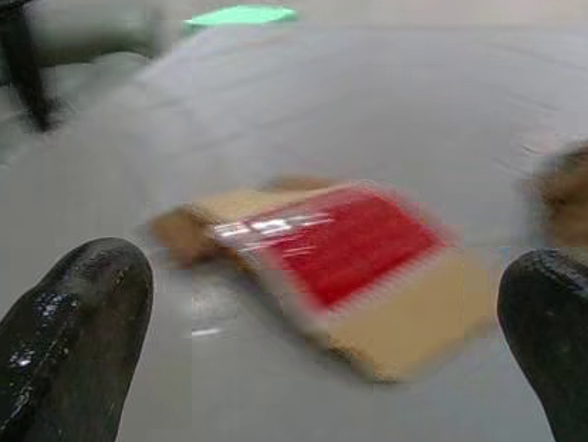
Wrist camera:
Between point (33, 314) and point (340, 350), the one that comes first in depth is point (33, 314).
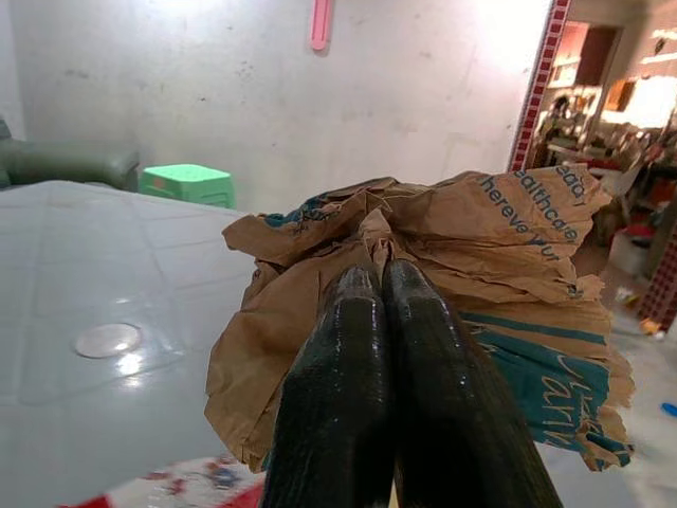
Between point (414, 372) and point (254, 303), the one that comes first in depth is point (414, 372).
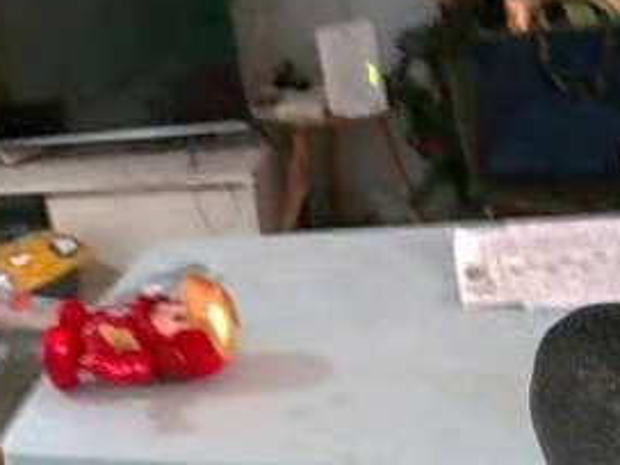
Between point (543, 400) and point (213, 381), the one that comes first in depth is point (543, 400).
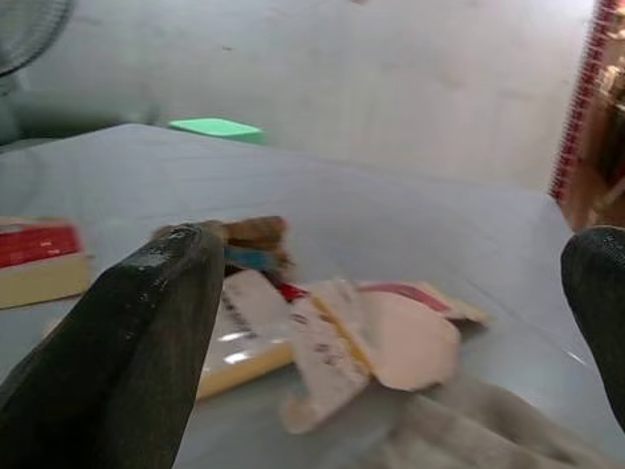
Between point (36, 31) and point (254, 353), the one that comes first in depth is point (254, 353).
